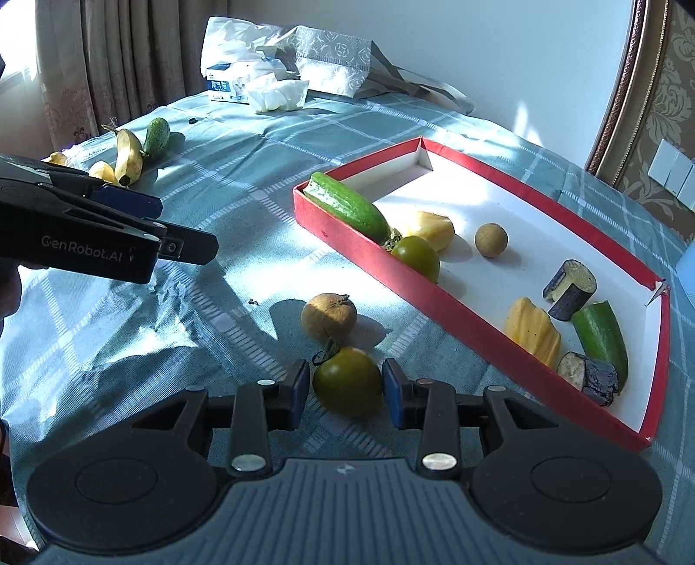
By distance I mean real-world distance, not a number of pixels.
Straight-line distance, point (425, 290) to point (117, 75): 1.095 meters.
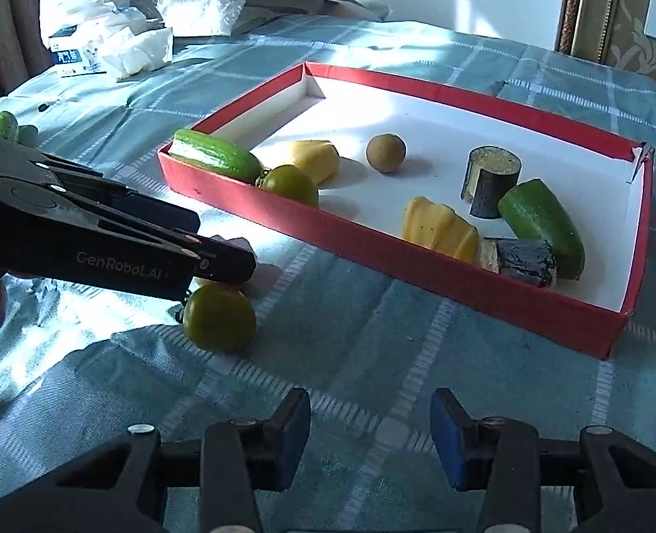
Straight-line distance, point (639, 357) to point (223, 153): 0.284 meters.
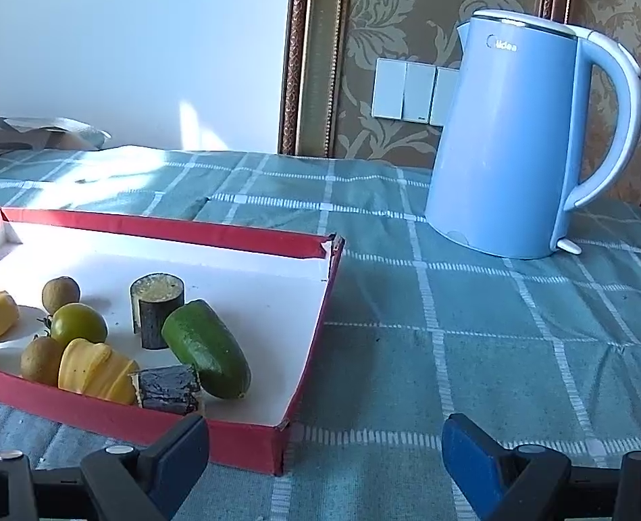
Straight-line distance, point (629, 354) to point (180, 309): 0.322 meters.
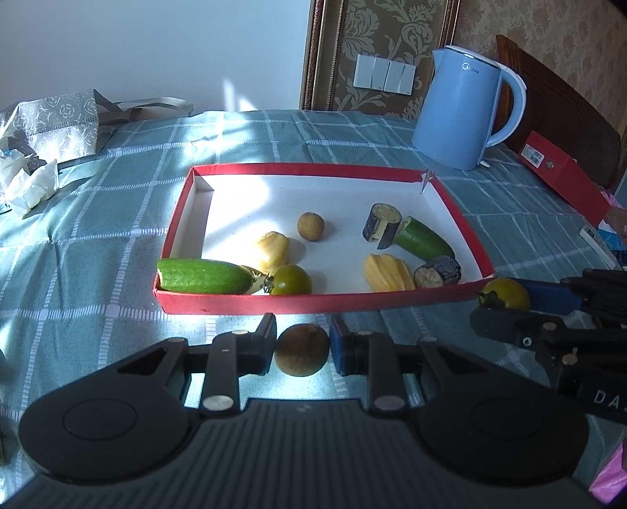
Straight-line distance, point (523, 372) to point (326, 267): 0.229 meters.
